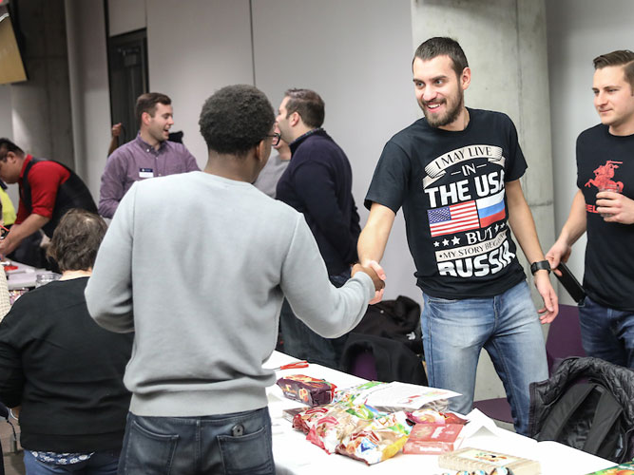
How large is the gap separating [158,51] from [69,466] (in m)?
7.05

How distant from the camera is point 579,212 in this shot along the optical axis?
333cm

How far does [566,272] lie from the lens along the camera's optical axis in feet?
10.4

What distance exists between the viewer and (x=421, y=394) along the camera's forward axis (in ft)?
8.02

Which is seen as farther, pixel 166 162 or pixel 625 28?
pixel 166 162

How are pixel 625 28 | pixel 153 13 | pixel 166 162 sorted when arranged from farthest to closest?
pixel 153 13 → pixel 166 162 → pixel 625 28

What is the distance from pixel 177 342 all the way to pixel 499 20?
308 cm

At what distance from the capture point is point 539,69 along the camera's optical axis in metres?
4.37

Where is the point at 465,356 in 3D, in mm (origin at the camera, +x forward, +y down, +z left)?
(2830, 393, -489)

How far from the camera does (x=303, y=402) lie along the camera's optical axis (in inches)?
102

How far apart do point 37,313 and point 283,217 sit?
996 millimetres

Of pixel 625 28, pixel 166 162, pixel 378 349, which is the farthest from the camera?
pixel 166 162

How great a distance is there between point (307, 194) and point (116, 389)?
6.87ft

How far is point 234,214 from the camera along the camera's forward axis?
1.73 m

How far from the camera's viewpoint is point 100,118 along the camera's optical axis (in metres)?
10.8

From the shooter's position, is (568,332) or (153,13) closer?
(568,332)

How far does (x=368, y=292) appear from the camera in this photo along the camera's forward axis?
205cm

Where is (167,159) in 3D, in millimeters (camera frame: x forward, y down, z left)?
(5565, -513, 976)

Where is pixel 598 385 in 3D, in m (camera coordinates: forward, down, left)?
(2.33, 0.40, -0.76)

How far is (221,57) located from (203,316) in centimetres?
622

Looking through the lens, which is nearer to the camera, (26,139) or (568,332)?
(568,332)

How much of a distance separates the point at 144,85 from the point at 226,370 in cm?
826

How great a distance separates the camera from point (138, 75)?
971cm
